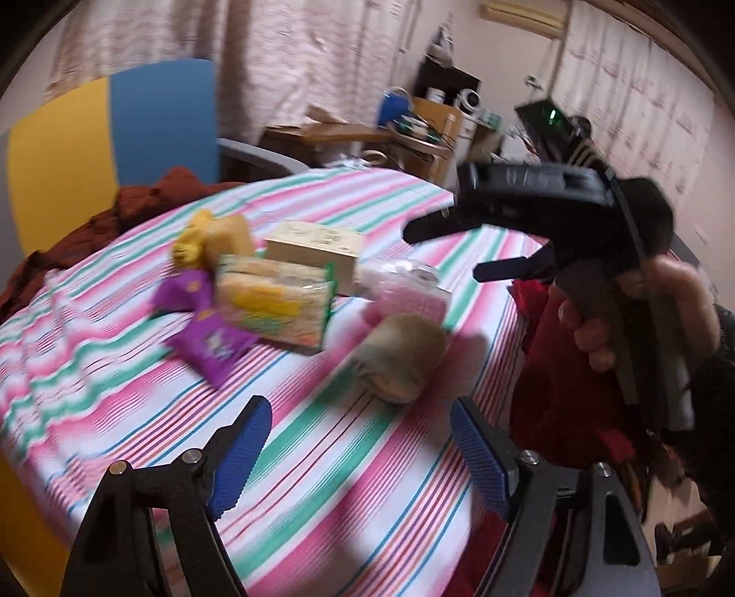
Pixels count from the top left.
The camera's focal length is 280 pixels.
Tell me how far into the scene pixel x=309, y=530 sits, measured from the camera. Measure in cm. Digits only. 13.6
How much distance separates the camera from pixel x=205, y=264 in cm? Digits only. 25.9
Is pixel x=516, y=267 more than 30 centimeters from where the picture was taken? No
